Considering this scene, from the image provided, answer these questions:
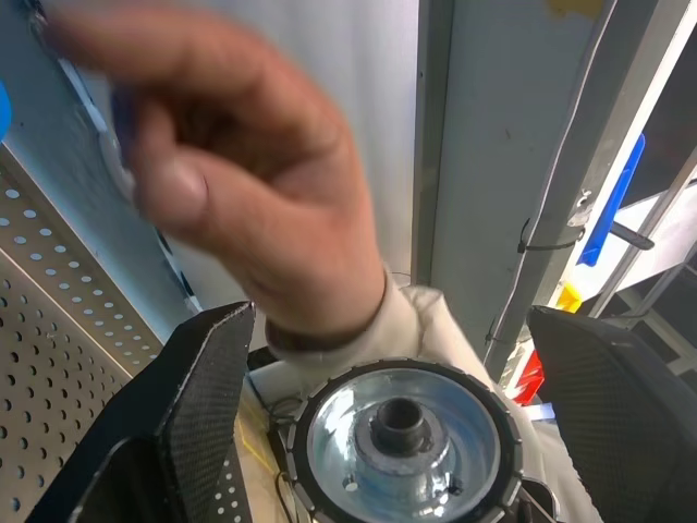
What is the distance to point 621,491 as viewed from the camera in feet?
0.235

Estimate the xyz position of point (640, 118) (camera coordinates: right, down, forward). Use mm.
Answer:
(210, -107, 300)

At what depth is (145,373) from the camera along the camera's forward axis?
0.233 ft

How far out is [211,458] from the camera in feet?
0.250

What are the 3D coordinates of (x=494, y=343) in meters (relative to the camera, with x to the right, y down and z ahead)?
(0.184, 0.095, 0.531)

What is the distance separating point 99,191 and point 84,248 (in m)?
0.175

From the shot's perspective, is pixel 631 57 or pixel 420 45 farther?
pixel 420 45

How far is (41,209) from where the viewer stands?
0.901 feet

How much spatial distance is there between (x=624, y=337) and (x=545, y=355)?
0.075 ft

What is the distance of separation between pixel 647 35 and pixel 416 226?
0.462 metres

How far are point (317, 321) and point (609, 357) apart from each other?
0.118 meters

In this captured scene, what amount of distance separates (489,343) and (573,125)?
0.308 m

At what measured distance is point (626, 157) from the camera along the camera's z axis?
1.074ft

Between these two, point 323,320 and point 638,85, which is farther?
point 638,85

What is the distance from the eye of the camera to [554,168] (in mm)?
342

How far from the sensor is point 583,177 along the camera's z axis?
0.327 meters

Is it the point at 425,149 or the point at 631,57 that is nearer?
the point at 631,57

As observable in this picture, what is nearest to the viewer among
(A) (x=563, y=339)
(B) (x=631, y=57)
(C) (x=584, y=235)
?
(A) (x=563, y=339)

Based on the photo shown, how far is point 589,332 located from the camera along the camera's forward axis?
82mm

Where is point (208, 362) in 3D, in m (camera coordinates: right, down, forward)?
(-0.025, 0.017, 0.076)

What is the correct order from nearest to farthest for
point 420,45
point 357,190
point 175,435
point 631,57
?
1. point 175,435
2. point 357,190
3. point 631,57
4. point 420,45

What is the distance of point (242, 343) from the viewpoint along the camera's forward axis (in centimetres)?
9.7
